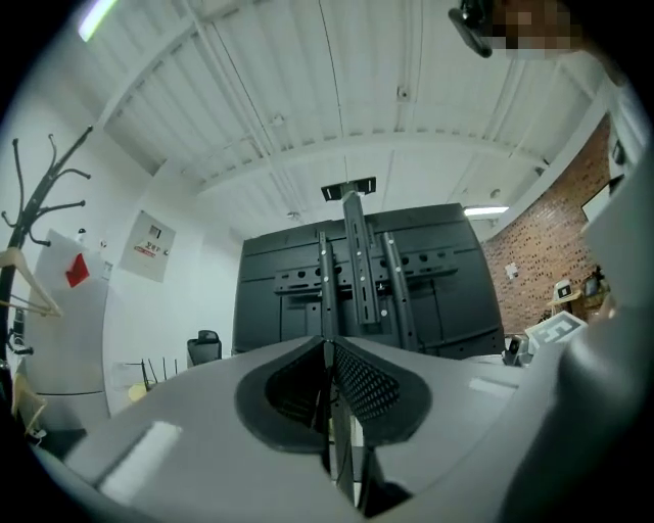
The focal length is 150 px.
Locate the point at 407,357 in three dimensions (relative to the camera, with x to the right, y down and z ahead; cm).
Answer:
(4.3, 5.0, 6.7)

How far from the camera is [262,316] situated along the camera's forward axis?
62.0 centimetres

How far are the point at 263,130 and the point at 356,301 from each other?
1739 millimetres

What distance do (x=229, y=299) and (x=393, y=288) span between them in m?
2.52

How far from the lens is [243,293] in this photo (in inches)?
27.14

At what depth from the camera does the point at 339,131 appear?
1268 millimetres

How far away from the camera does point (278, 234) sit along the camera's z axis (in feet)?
2.56

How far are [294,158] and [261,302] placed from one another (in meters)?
1.43

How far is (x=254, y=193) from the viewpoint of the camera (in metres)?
1.95

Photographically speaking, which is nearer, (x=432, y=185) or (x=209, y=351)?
(x=209, y=351)

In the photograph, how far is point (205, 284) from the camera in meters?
1.73

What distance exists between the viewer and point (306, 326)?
0.55 m

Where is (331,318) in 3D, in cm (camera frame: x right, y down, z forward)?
(1.9, 16.0, 42.3)

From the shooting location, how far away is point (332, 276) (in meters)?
0.48

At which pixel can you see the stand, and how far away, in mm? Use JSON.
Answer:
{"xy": [352, 255], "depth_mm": 519}

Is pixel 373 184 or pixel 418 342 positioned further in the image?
pixel 373 184

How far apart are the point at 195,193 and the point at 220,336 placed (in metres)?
1.99

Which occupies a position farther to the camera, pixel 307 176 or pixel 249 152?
pixel 307 176
